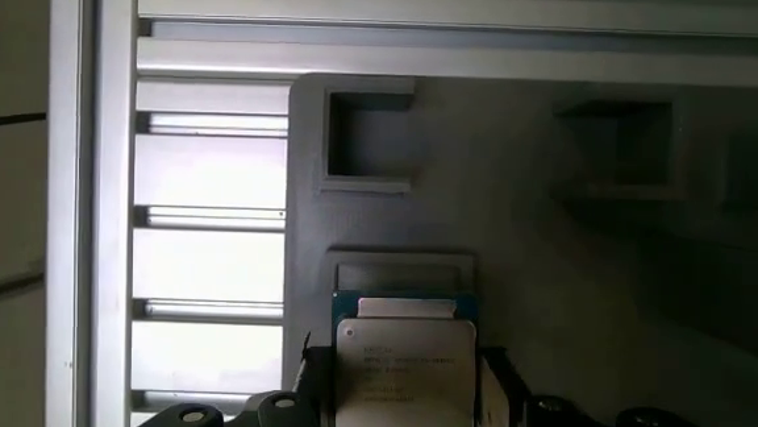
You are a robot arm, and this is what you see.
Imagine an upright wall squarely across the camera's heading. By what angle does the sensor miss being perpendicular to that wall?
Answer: 1°.
